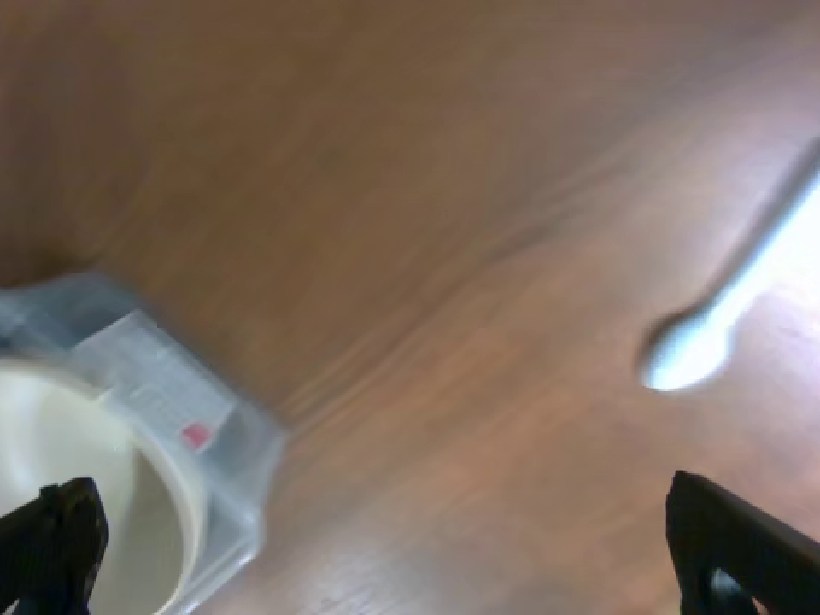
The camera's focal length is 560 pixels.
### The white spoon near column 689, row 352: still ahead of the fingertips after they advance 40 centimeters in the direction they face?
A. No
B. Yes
A

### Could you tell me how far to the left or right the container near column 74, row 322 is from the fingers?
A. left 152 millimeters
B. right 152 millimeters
A

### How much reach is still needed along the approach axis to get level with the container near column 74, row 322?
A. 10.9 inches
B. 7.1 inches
B

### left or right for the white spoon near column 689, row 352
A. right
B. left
A

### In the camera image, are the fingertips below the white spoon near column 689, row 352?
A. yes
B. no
A

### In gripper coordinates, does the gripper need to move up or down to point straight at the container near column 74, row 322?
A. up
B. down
B

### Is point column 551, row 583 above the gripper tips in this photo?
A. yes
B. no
B

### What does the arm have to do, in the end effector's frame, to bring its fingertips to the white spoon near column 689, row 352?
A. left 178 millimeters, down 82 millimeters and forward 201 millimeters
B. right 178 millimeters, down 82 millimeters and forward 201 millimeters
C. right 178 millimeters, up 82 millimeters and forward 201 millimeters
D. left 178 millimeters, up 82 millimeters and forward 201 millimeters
B

